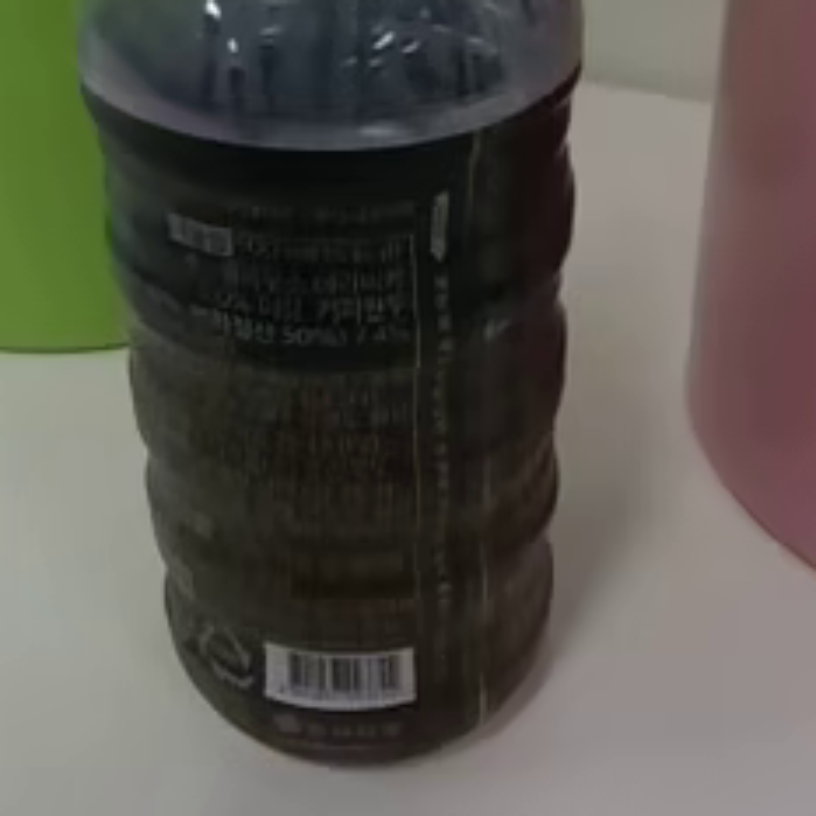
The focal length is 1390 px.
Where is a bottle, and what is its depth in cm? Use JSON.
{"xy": [330, 145], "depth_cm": 16.0}
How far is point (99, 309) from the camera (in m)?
0.317
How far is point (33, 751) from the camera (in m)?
0.236
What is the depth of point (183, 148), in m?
0.164
